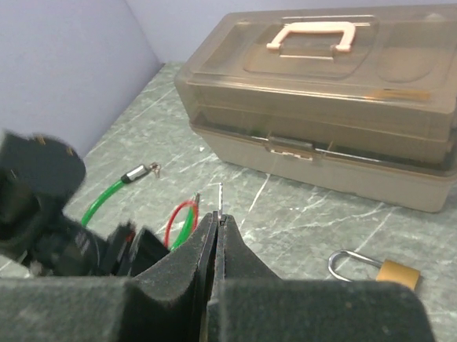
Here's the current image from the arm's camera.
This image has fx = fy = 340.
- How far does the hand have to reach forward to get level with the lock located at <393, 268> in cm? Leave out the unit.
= 11.7
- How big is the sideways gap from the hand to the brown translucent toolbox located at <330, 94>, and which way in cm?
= right: 12.4
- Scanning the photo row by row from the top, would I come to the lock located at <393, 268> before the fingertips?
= No.
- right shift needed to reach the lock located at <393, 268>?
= Yes.
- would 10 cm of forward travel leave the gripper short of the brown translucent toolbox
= Yes.
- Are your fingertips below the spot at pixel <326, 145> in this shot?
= Yes.
